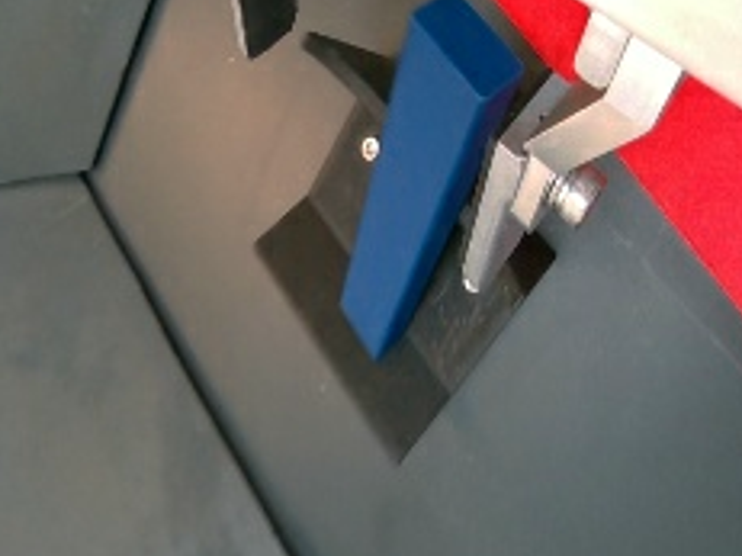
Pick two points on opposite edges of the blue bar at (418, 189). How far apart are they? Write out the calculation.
Actual size ≈ 14.5 cm
Opposite edges: (366, 345), (477, 13)
Size in pixels = √((477 - 366)² + (345 - 13)²) = 350 px
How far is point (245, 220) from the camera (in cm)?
33.8
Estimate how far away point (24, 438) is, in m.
0.350
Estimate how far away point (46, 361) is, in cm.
36.9
